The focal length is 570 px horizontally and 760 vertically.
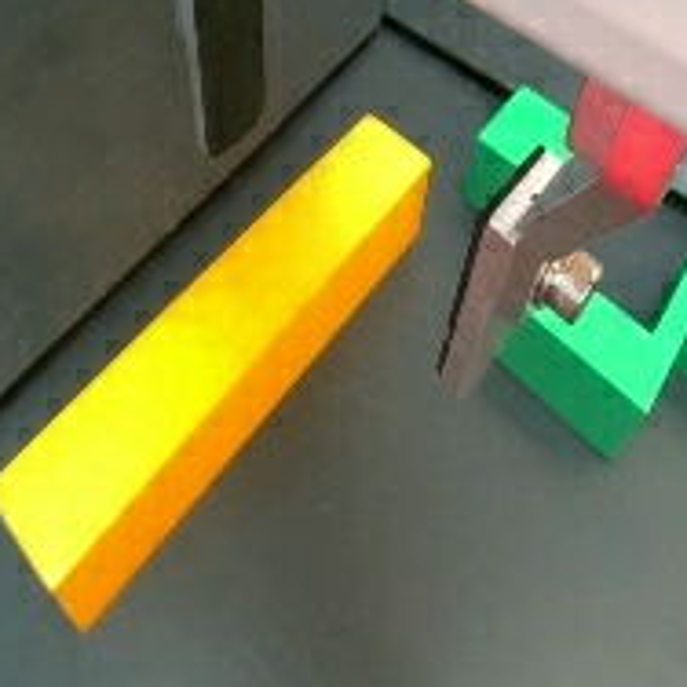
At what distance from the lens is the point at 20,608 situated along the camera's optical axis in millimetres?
194

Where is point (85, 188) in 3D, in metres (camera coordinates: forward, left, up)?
(0.241, 0.112, 0.051)

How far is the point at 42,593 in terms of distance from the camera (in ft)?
0.647

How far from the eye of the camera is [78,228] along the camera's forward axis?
0.239 meters

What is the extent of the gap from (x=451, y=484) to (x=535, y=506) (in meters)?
0.033

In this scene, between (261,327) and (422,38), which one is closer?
(261,327)

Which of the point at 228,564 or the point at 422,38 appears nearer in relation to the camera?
the point at 228,564

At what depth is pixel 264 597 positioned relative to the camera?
0.205m

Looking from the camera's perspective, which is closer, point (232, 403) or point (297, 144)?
point (232, 403)

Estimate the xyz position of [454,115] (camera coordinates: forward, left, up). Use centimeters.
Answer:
(33.8, -6.4, 10.0)

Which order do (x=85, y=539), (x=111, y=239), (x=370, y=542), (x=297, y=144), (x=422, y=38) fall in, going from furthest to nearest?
1. (x=422, y=38)
2. (x=297, y=144)
3. (x=111, y=239)
4. (x=370, y=542)
5. (x=85, y=539)

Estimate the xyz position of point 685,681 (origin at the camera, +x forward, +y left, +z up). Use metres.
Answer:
(0.208, -0.119, -0.089)

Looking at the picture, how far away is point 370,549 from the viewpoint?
8.55 inches

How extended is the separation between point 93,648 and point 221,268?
0.113m

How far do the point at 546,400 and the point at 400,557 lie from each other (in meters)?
0.086

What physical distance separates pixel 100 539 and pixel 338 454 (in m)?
0.096

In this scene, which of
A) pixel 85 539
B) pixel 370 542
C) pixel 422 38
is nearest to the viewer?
pixel 85 539

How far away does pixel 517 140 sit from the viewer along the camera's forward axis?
0.928 feet

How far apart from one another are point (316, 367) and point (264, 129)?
10.9 cm

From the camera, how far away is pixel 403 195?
25.3cm

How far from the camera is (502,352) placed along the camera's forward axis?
0.257 meters

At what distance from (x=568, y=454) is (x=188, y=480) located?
154 mm

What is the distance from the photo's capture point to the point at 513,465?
0.239 meters
